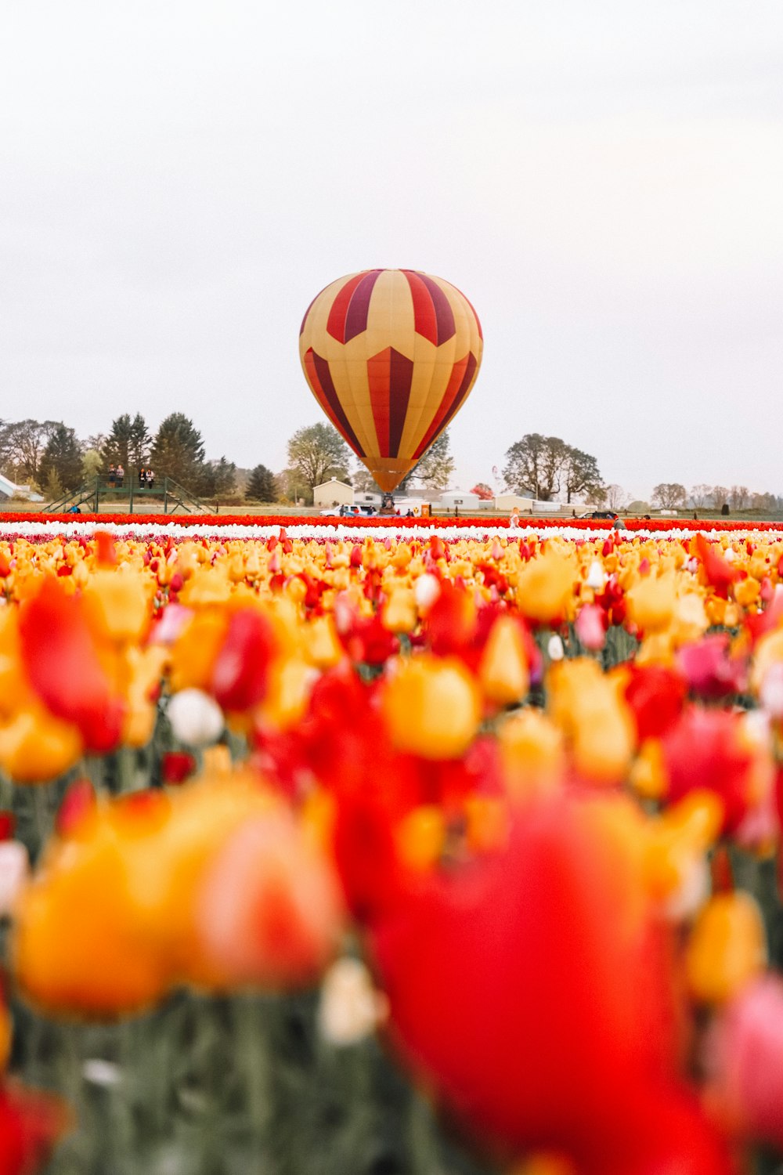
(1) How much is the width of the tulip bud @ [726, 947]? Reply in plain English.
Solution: The estimated width of the tulip bud @ [726, 947] is 0.035 meters.
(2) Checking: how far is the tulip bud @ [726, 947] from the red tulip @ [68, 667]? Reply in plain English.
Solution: The distance from the tulip bud @ [726, 947] to the red tulip @ [68, 667] is 0.325 meters.
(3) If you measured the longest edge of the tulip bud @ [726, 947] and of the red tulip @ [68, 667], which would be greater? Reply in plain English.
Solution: Setting the tulip bud @ [726, 947] against the red tulip @ [68, 667], the bigger one is the red tulip.
